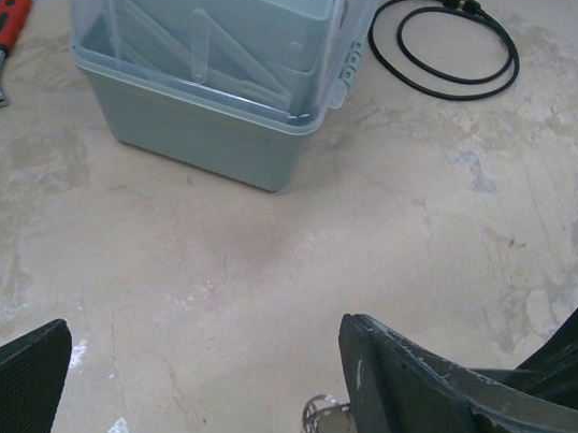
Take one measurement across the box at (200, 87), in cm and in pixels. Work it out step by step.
True size ≈ 21.3 cm
Edge pixels: (92, 87), (348, 87)
Size in the image = 348 − 92 = 256 px
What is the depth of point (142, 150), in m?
0.466
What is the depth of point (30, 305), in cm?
38.3
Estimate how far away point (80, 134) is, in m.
0.471
